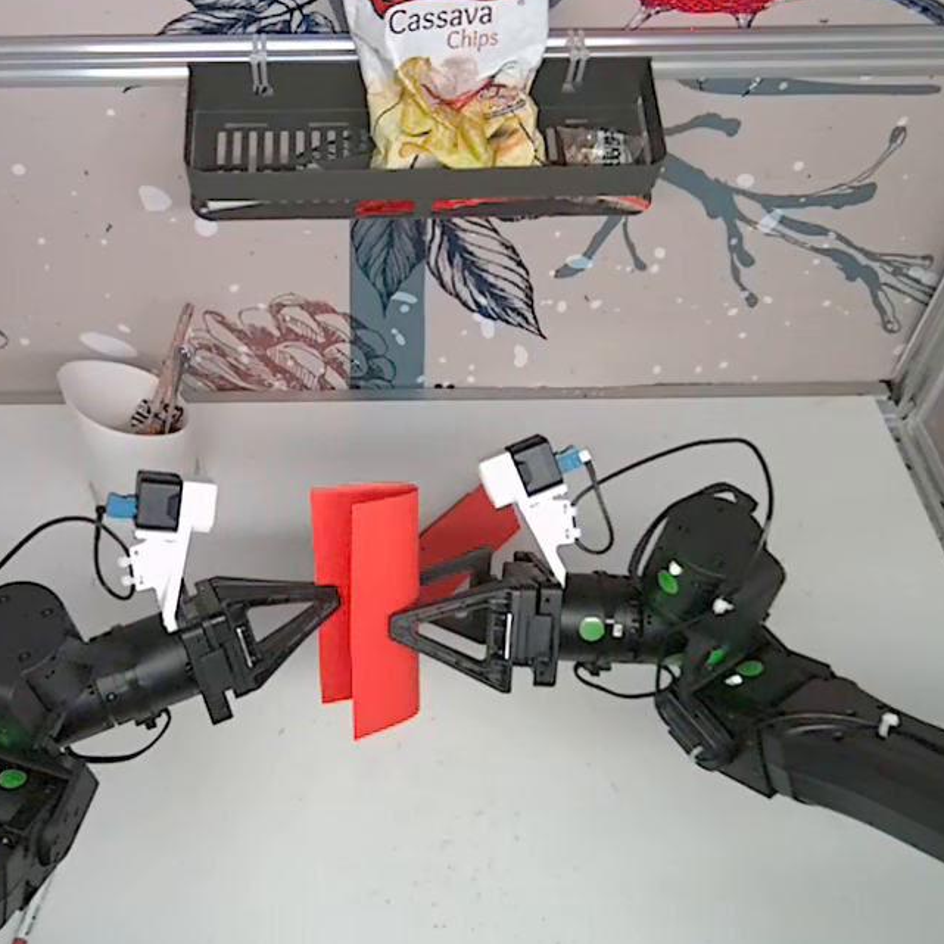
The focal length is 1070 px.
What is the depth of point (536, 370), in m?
1.256
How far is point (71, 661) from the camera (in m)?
0.587
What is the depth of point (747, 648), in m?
0.654
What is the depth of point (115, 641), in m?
0.650
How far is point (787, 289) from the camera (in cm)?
120.4
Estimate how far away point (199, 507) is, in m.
0.640
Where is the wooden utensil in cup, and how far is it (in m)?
(153, 416), 1.111 m
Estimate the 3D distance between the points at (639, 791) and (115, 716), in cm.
50.3
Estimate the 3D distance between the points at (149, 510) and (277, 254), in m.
0.591
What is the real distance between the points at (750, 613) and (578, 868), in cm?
37.4
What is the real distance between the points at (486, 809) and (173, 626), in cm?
41.1
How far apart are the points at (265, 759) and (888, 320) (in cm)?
87.2
